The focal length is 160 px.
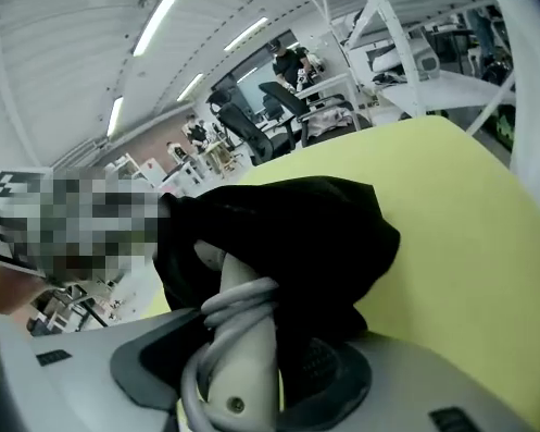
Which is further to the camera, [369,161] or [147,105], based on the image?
[147,105]

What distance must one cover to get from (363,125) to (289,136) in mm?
640

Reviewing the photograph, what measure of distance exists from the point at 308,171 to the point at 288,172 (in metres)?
0.06

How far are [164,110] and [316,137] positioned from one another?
5236 mm

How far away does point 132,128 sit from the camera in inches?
133.42

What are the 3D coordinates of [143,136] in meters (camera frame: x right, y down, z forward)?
(-3.499, -2.392, 3.684)

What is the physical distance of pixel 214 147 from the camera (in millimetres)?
3059

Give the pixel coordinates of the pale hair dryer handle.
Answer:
(246,341)

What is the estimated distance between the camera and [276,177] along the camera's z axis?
0.45 meters

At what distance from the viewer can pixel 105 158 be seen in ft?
9.73

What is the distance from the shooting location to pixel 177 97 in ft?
12.88

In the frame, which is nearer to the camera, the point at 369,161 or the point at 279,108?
the point at 369,161

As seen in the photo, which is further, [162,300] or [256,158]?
[256,158]

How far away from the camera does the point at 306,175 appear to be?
14.87 inches

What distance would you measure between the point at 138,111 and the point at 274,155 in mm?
4637

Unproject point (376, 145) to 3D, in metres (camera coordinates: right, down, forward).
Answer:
(0.231, -0.152, 0.323)

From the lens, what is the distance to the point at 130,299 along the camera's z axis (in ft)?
5.20

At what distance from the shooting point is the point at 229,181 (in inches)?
123.62
